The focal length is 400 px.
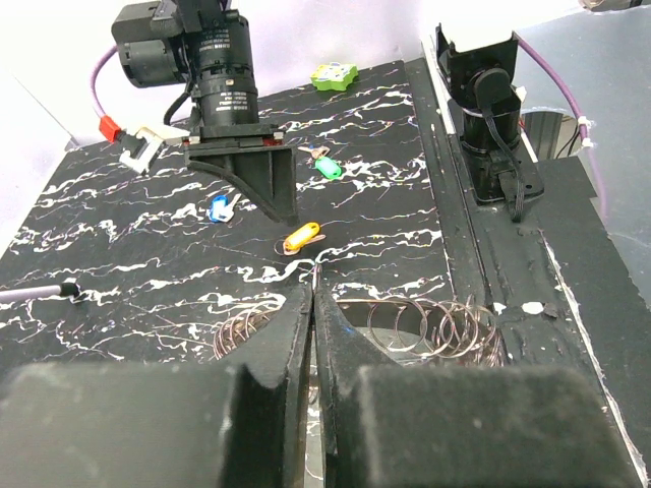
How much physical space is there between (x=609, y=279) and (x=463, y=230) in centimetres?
14.0

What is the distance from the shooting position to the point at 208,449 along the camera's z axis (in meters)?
0.035

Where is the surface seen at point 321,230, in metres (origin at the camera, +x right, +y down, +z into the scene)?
(0.005, -0.021, 0.489)

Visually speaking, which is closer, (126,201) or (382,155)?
(382,155)

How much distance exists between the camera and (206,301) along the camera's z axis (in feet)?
1.556

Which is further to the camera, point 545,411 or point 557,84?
point 557,84

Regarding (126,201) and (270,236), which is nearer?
(270,236)

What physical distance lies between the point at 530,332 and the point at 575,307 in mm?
45

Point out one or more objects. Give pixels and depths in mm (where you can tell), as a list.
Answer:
- keyring (437, 327)
- green key (327, 167): 551 mm
- blue key (219, 208): 564 mm

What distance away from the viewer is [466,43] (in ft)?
1.199

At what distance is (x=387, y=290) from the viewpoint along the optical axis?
16.28 inches

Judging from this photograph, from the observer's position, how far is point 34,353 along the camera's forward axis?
1.664ft

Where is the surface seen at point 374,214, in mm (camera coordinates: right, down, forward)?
(68, -40, 479)

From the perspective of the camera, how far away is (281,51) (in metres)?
0.687

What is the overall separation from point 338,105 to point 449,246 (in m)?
0.329

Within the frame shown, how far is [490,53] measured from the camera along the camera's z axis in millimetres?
371

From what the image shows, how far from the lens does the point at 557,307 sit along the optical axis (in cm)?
35.6

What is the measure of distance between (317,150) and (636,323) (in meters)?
0.420
